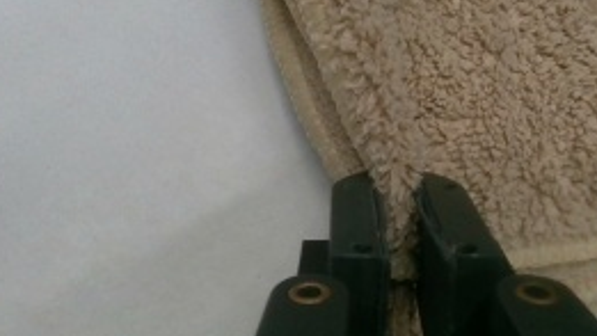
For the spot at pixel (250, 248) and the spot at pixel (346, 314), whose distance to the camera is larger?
spot at pixel (250, 248)
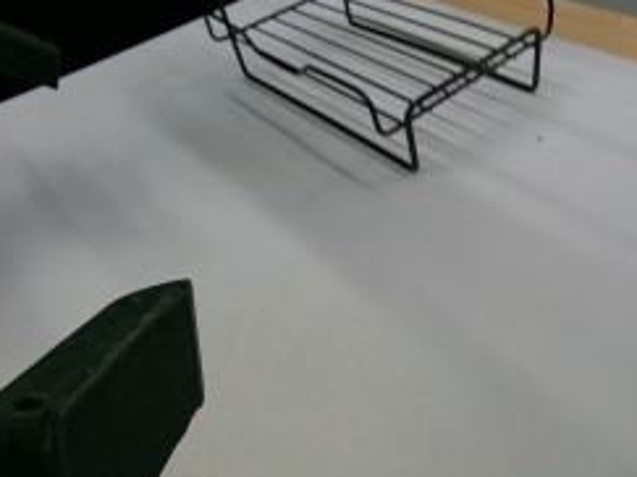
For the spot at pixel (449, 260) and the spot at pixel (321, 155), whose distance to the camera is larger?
spot at pixel (321, 155)
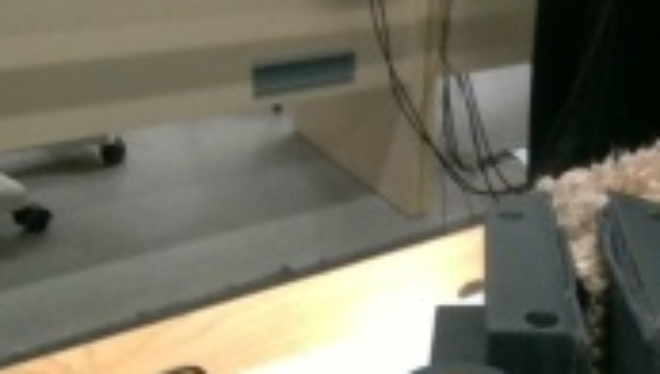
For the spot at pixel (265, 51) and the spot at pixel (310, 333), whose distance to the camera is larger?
spot at pixel (265, 51)
